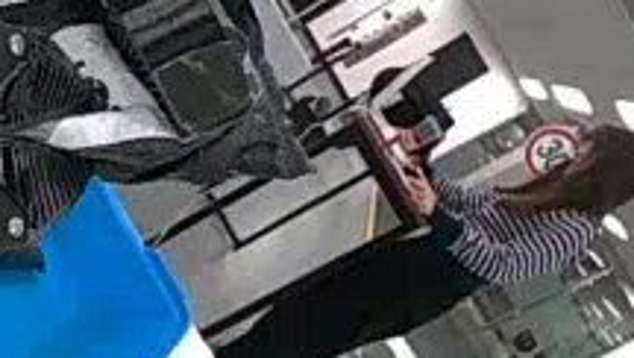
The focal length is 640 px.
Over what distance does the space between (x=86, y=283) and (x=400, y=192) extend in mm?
1217

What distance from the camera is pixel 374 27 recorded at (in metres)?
7.044

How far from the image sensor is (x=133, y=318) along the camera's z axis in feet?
1.870

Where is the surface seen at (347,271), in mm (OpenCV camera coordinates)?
(89, 273, 1935)

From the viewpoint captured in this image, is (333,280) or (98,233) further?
(333,280)

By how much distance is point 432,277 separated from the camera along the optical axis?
6.030 feet

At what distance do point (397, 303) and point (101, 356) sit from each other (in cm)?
142.3

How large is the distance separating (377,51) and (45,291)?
681.5 centimetres

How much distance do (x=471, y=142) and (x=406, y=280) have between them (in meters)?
5.813

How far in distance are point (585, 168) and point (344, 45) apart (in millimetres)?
5507

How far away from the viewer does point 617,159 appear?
1.794 m

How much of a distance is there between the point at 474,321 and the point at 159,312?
7.469 metres

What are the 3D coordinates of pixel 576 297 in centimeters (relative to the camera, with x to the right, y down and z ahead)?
(288.1, 131.1, 729.5)

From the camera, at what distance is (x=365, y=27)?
704.9 cm

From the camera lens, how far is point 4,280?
1.678 feet

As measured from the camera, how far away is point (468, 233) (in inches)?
71.45

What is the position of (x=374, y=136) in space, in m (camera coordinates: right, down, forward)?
(0.153, -0.118, 1.730)

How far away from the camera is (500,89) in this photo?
23.957 feet

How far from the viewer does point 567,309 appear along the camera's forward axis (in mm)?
7322

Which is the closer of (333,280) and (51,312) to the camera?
(51,312)
